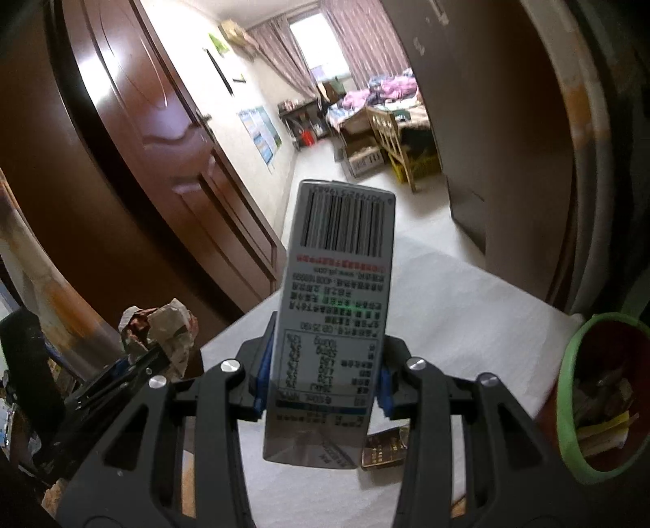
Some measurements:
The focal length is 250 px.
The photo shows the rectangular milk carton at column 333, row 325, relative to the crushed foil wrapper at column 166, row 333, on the right.
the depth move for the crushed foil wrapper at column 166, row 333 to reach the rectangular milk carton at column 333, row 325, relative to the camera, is closer
